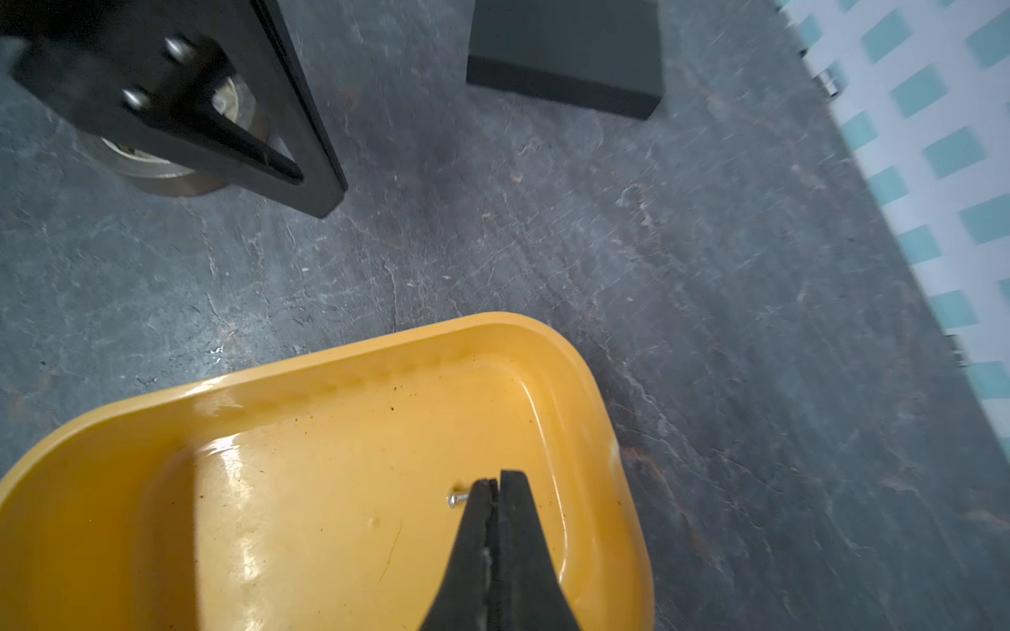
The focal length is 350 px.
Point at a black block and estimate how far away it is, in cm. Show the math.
Position in the image: (569, 51)
Opposite edges: (467, 59), (660, 59)
Apparent size = 660 − 467 = 193 px
True size ≈ 16.3 cm
Depth = focal length × true size ÷ apparent size = 350 × 16.3 ÷ 193 = 29.6 cm
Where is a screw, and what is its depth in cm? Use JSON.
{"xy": [134, 97], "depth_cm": 10.6}
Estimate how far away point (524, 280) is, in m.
0.253
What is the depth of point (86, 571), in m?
0.155
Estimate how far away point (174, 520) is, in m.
0.183
